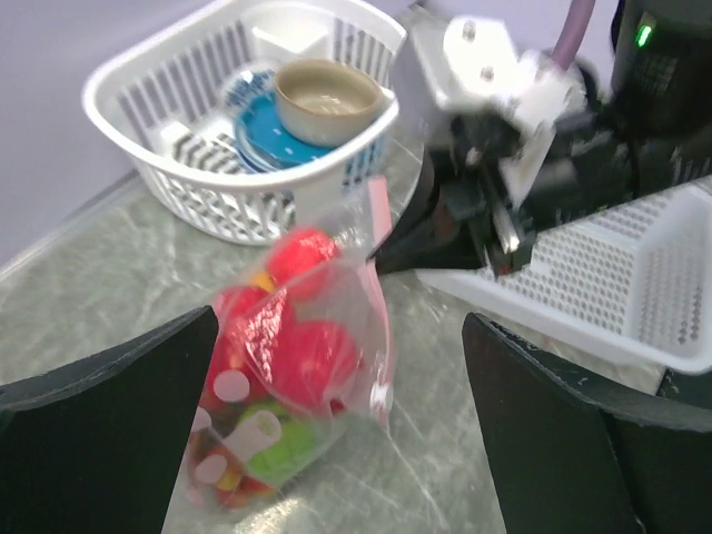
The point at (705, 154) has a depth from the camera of 20.1 cm.
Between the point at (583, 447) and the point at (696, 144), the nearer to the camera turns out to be the point at (583, 447).
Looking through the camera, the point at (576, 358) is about 52.5 cm away.
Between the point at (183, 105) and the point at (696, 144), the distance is 62.6 cm.
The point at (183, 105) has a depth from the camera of 63.5 cm.
